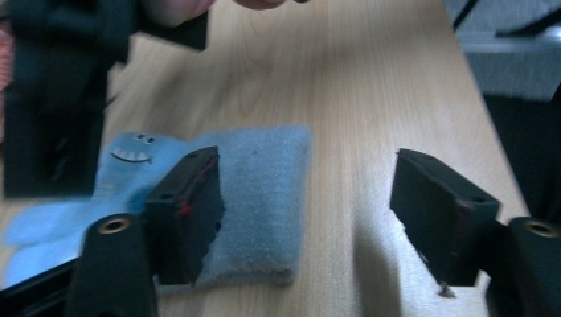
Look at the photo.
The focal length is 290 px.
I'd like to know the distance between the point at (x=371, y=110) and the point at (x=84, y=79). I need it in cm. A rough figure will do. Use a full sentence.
In the real scene, the point at (x=371, y=110) and the point at (x=84, y=79) are separated by 13 cm, point to point.
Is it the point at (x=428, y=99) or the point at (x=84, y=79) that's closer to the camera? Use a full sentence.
Between the point at (x=428, y=99) and the point at (x=84, y=79), the lens is nearest to the point at (x=84, y=79).
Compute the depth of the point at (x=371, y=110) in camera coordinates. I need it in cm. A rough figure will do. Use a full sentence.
The distance from the camera to the point at (x=371, y=110) is 16 cm.
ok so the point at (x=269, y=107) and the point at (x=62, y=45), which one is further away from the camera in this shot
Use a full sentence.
Between the point at (x=269, y=107) and the point at (x=62, y=45), the one lying at greater depth is the point at (x=269, y=107).
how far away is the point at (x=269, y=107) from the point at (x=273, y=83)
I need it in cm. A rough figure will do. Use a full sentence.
The segment joining the point at (x=273, y=83) and the point at (x=269, y=107) has a length of 2 cm.
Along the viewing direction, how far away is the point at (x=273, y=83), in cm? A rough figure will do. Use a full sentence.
Along the camera's viewing axis, the point at (x=273, y=83) is 18 cm out.
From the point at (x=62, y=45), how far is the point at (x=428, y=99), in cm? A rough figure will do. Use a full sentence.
The 3D distance between the point at (x=62, y=45) and the point at (x=428, y=99) comes to 16 cm.
